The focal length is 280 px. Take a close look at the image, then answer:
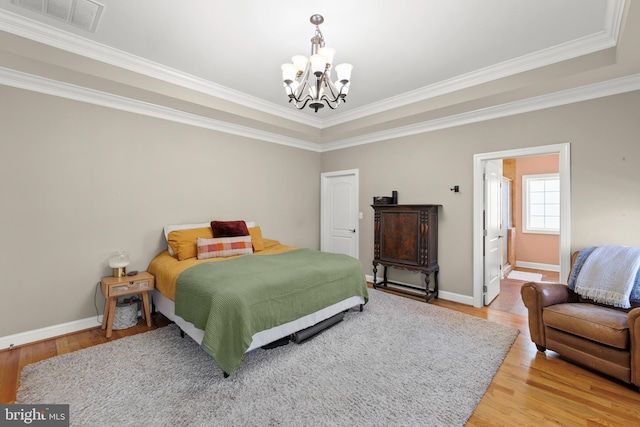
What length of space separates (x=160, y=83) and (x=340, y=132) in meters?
2.65

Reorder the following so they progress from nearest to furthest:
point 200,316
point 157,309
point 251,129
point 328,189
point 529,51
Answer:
point 200,316
point 529,51
point 157,309
point 251,129
point 328,189

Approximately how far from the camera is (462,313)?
356 cm

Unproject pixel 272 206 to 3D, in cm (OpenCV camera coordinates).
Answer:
(-83, -12, 493)

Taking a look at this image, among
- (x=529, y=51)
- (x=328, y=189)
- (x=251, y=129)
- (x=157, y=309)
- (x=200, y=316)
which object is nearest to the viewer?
(x=200, y=316)

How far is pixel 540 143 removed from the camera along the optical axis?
10.8 feet

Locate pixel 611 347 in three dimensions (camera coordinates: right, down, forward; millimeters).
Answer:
(2233, 1026, 2156)

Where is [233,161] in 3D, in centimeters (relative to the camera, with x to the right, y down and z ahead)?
(-135, -81, 440)

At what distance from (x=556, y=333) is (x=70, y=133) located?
517cm

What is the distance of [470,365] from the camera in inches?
94.5

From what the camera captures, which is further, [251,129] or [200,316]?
[251,129]

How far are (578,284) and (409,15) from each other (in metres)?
2.85

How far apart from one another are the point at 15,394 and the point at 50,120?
8.22 ft

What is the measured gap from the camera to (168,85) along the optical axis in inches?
127

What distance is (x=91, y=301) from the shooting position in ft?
10.4

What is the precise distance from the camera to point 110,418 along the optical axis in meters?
1.81

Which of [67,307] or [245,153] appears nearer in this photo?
[67,307]

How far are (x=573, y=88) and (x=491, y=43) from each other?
1.16 meters

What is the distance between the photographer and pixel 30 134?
2.81m

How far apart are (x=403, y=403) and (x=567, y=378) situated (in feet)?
4.66

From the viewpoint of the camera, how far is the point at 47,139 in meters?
2.89

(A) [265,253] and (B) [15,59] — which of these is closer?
(B) [15,59]

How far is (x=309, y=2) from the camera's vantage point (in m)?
2.17
